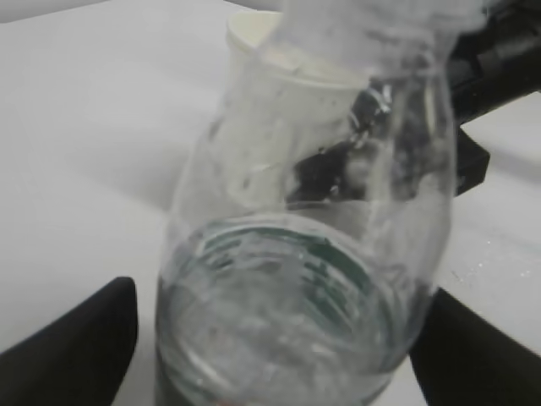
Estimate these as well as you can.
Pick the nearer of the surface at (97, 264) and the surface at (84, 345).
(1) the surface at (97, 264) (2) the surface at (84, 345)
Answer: 2
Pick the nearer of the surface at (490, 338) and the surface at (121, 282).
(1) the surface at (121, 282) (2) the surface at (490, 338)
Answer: 2
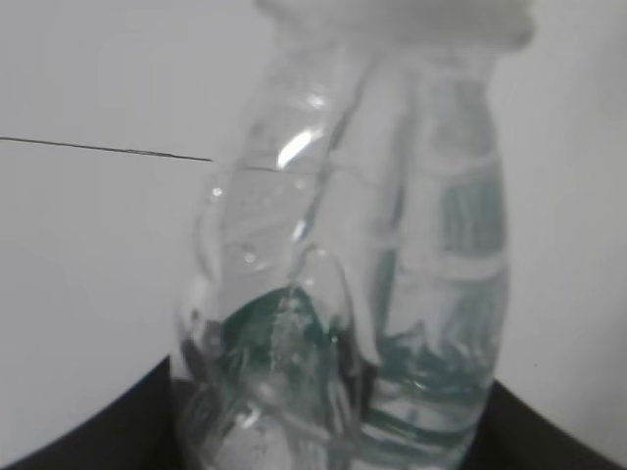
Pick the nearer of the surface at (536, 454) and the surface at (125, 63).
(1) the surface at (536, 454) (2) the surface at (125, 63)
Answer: 1
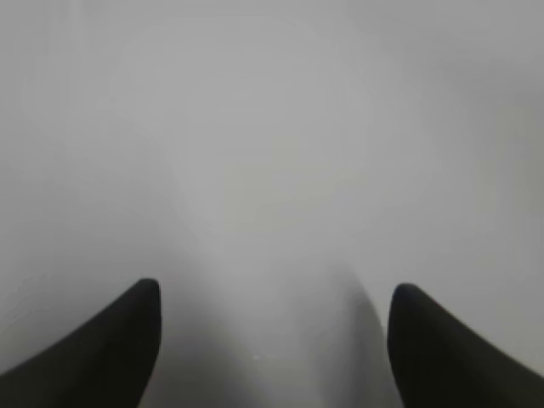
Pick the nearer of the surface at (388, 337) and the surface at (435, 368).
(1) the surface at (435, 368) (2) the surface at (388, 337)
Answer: 1
